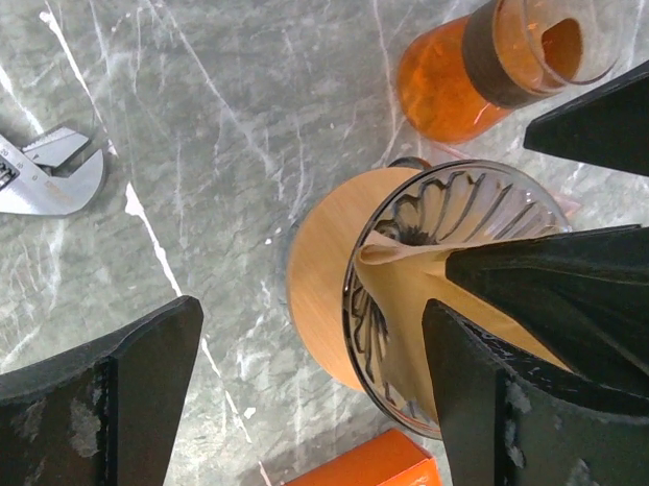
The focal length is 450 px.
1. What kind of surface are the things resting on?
A grey, marble-look surface with white veins
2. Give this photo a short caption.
Gripper holding tan cloth at a glass container
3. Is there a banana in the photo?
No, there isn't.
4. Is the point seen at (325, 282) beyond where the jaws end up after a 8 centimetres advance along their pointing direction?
No.
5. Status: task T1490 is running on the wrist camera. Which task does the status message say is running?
The status message says task T1490 is running.
